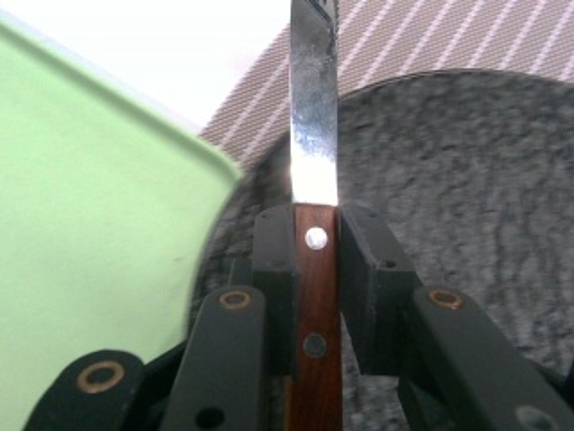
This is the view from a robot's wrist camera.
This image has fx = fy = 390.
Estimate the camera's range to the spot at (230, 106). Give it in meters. 0.187 m
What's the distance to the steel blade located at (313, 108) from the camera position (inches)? 3.9 in
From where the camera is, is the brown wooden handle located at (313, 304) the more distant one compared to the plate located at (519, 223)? no
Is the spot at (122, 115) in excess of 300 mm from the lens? no
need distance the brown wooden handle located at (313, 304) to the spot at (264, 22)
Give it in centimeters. 16.4 cm
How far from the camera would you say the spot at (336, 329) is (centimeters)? 9.2 cm
